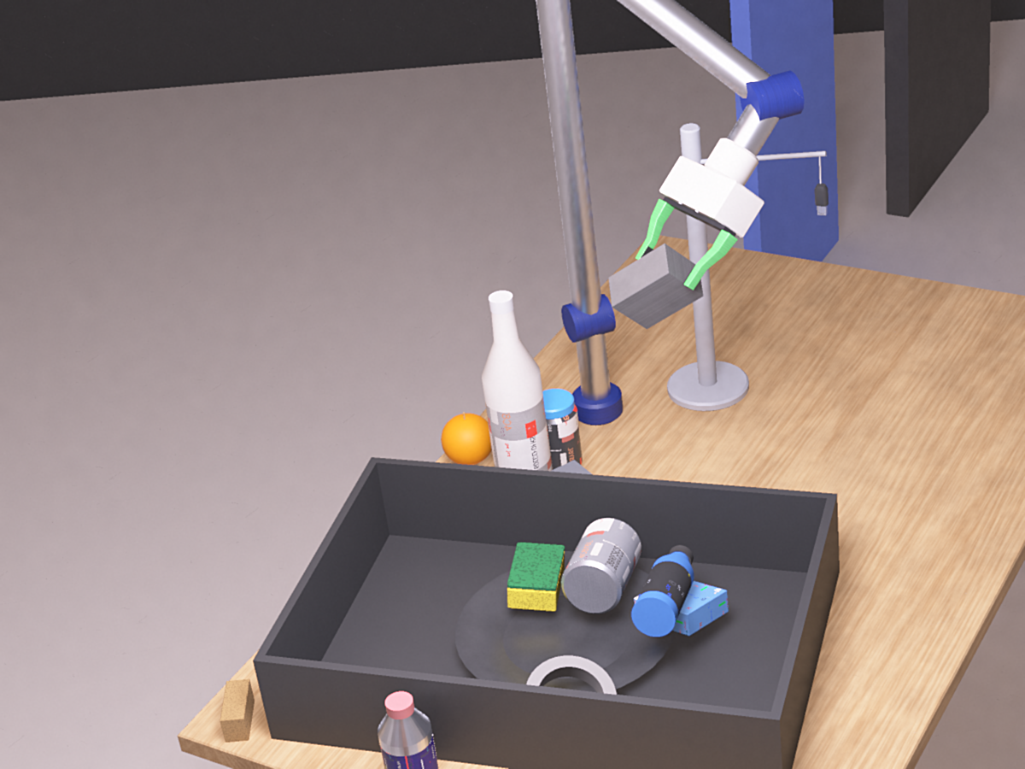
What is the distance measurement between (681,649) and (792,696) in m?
0.238

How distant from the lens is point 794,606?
240.2 cm

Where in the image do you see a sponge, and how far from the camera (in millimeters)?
(535,577), 2412 millimeters

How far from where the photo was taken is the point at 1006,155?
4.739m

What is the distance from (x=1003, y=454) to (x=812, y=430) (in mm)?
257

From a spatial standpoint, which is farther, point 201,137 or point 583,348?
point 201,137

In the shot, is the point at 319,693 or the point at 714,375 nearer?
the point at 319,693

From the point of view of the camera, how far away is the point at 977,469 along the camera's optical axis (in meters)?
2.595

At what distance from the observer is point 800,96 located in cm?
235.0

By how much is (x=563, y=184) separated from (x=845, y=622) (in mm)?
675

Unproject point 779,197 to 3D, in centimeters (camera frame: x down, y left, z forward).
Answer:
(-38.7, -55.3, 411.8)

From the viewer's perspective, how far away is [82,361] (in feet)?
14.492

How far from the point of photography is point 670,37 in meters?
2.382

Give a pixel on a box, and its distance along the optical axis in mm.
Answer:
(237, 711), 2306 mm

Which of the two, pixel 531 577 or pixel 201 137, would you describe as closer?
pixel 531 577

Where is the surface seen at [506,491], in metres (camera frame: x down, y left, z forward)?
(0.136, 0.007, 2.517)

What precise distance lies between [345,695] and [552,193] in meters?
2.743

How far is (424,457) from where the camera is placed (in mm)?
3949

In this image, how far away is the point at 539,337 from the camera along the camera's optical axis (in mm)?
4281
